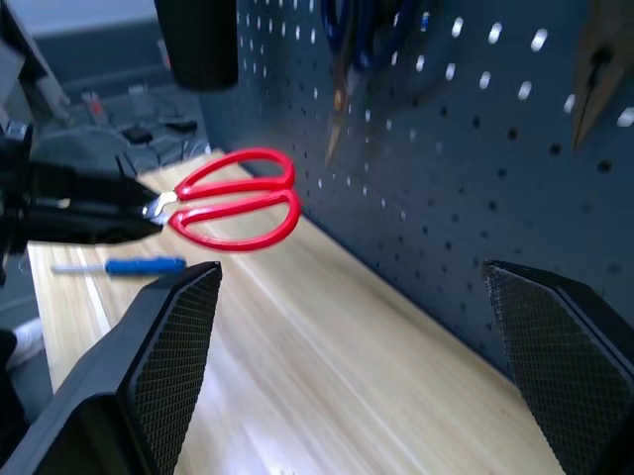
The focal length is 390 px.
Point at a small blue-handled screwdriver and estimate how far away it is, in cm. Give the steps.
Location: (155, 266)
Edges: (52, 270), (186, 265)
Apparent span = sqrt((186 - 52)^2 + (270 - 265)^2) = 134 px
Physical span: about 14.8 cm
Depth = focal length * physical span / apparent span = 390 * 14.8 / 134 = 43.1 cm
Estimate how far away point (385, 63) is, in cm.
25.7
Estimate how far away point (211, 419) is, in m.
0.279
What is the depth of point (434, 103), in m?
0.241
